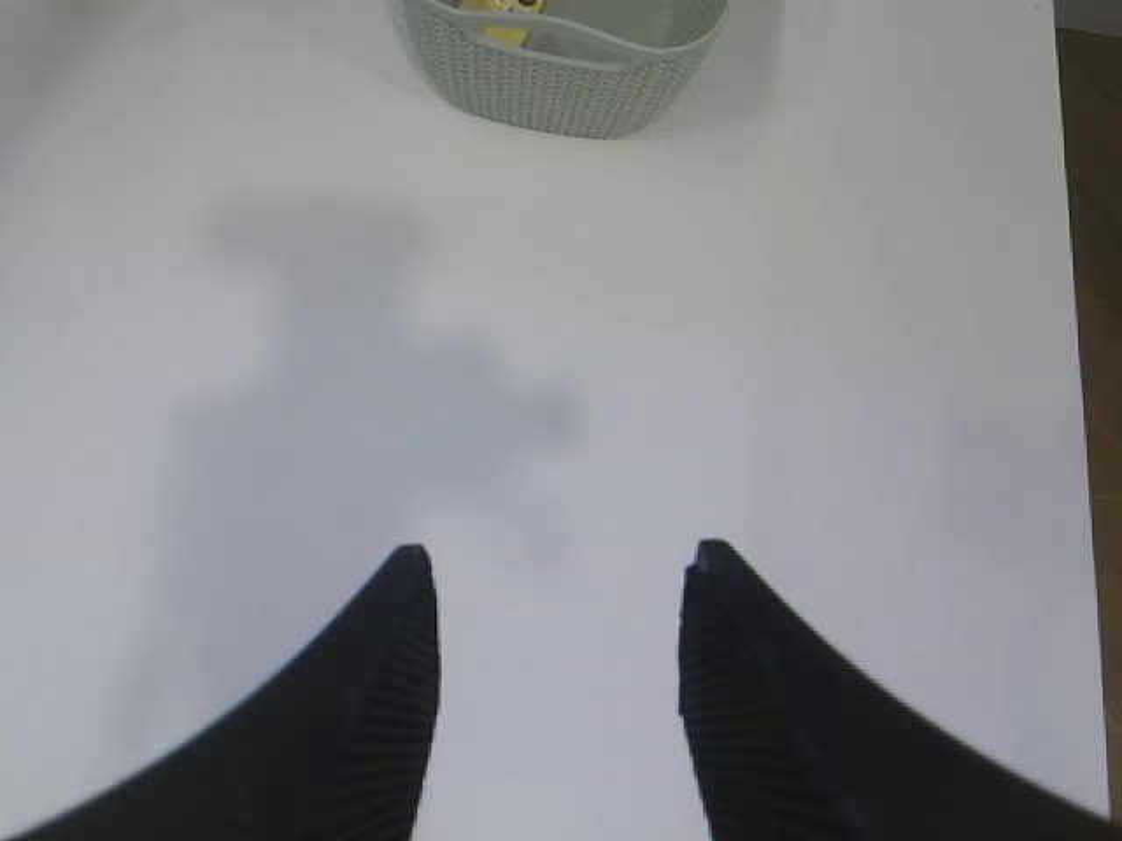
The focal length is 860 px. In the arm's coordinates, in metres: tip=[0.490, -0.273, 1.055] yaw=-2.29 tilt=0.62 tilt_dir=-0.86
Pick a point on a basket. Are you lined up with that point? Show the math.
Basket: pixel (602, 65)
Going straight down, the gripper lands at: (485, 560)
Error right in the picture ≈ 0.047 m
Error up in the picture ≈ 0.210 m
Picture right, in the arm's axes = (cos(yaw), sin(yaw)) = (cos(-2.29), sin(-2.29)) = (-0.659, -0.752)
Picture up, in the arm's axes = (-sin(yaw), cos(yaw)) = (0.752, -0.659)
Move = error right * picture right + error up * picture up = 0.047 * (-0.659, -0.752) + 0.210 * (0.752, -0.659) = (0.127, -0.174) m
New position = tip + move = (0.490, -0.273) + (0.127, -0.174) = (0.617, -0.447) m
Length of the move = sqrt(0.127^2 + (-0.174)^2) = 0.215 m
Lined up (within 0.02 m)? 0.215 >= 0.02, so no
